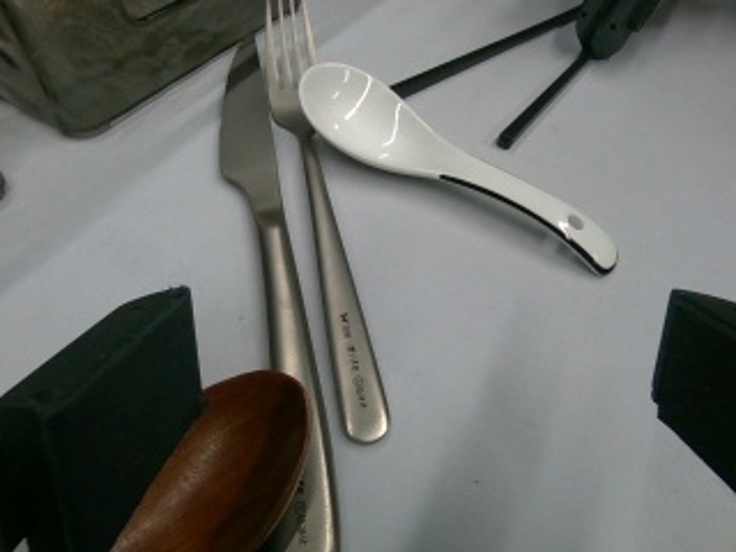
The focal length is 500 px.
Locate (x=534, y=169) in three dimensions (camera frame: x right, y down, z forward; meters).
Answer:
(0.071, -0.045, 0.209)

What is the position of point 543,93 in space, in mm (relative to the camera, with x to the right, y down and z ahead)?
(87, -90, 244)

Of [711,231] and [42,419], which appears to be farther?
[711,231]

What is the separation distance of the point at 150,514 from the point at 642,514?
4.62 inches

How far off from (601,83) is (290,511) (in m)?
0.252

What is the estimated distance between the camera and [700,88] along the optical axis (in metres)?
0.263

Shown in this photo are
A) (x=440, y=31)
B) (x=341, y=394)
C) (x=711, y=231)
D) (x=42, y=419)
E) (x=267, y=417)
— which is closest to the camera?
(x=42, y=419)

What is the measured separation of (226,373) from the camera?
0.462 feet

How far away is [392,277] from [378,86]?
86 mm

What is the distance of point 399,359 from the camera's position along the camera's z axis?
148 mm

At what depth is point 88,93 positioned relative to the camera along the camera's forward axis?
184mm

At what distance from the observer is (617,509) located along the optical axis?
12.6 cm

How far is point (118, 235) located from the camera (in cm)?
16.7

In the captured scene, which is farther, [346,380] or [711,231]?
[711,231]

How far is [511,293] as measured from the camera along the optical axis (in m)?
0.167

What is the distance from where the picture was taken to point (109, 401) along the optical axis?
6.6cm

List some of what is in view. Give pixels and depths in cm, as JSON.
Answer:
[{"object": "fork", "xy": [334, 286], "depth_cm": 15.8}, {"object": "knife handle", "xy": [277, 286], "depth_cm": 15.4}]

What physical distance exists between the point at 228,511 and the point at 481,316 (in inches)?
3.70
